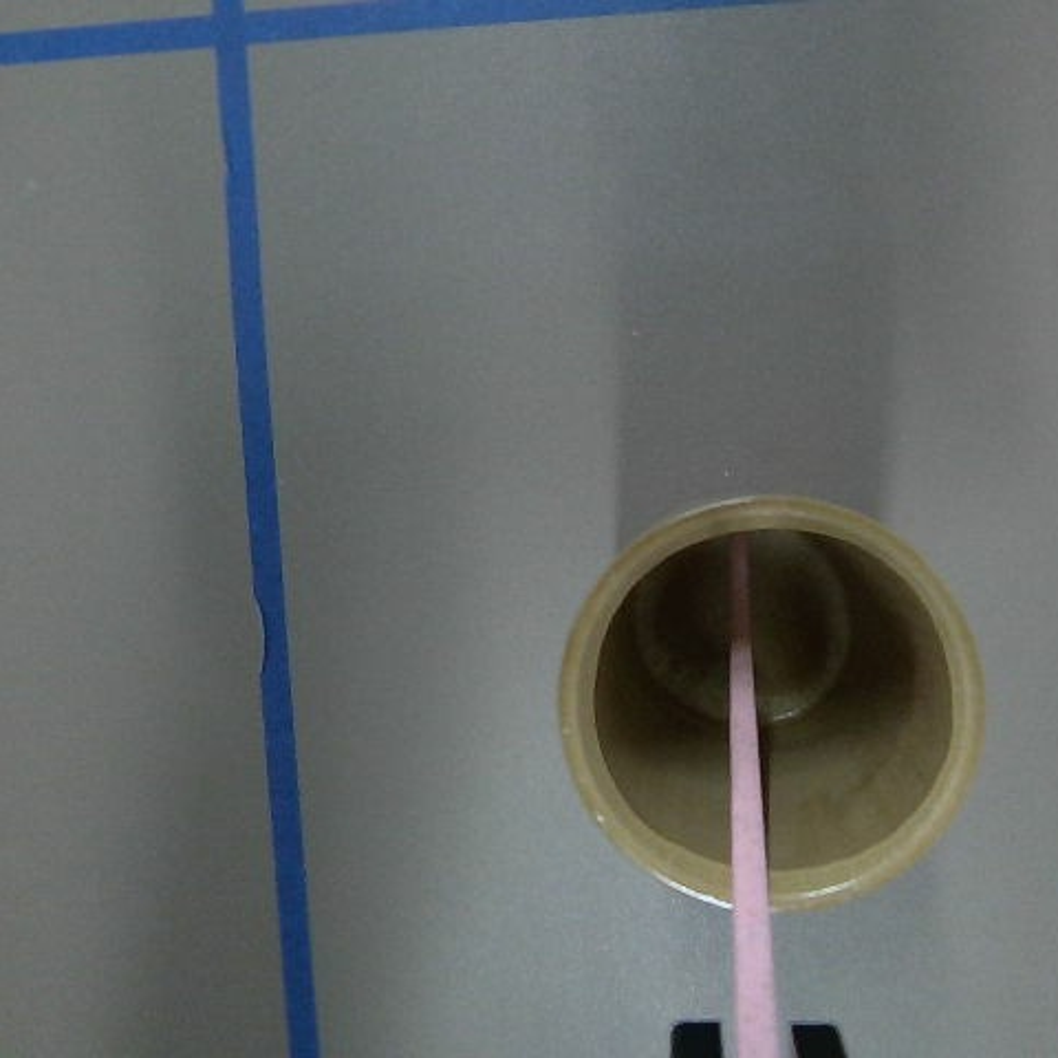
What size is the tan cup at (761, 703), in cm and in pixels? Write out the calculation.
True span ≈ 8.3 cm
Opposite edges: (560, 703), (981, 703)
Span in pixels = 981 − 560 = 421 px
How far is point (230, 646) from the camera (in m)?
0.328
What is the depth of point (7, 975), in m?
0.336
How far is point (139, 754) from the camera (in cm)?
33.1
